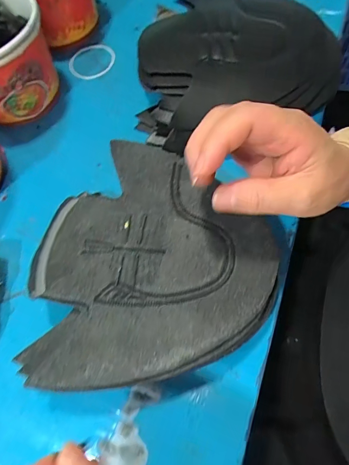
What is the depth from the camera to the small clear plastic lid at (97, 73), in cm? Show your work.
Edge pixels: (68, 62), (114, 62)
Real span across the view ≈ 5.7 cm
Span in pixels = 114 − 68 = 46 px
Focal length ≈ 320 px
Depth = focal length × real span ÷ span in pixels = 320 × 5.7 ÷ 46 = 39.7 cm
